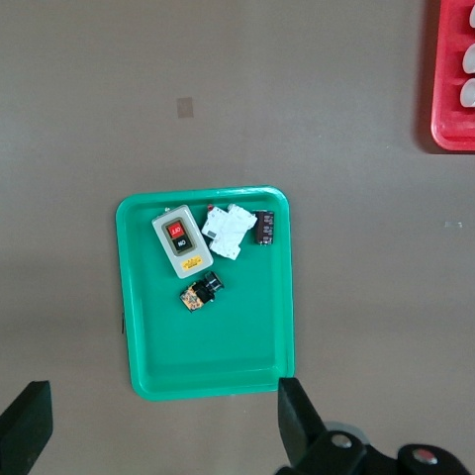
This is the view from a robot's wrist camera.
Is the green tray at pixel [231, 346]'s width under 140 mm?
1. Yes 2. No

2

